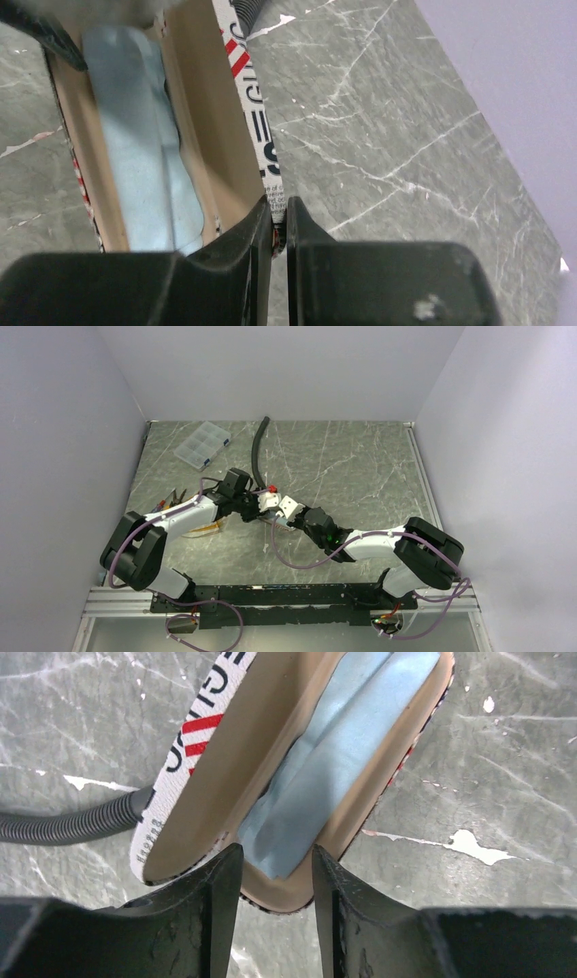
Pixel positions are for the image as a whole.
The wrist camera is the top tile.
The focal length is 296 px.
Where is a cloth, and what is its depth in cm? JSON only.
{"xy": [136, 135], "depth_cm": 15.7}
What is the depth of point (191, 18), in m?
0.149
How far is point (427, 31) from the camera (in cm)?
47.6
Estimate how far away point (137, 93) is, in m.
0.161
